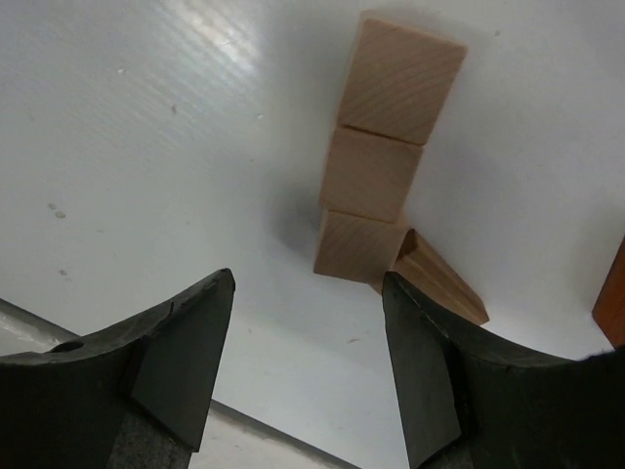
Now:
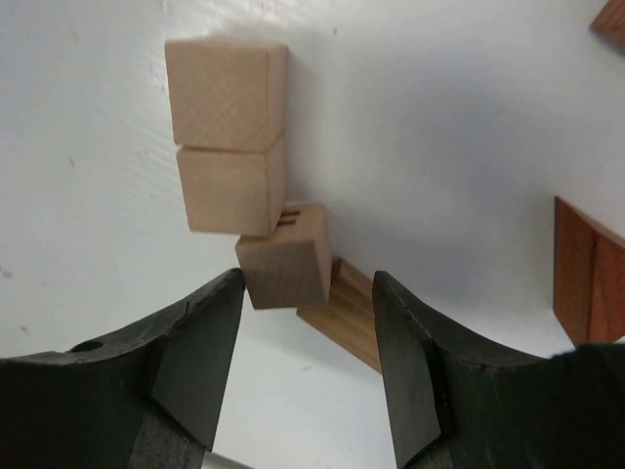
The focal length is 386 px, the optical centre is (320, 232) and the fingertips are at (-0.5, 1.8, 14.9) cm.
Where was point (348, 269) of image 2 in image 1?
[422, 241]
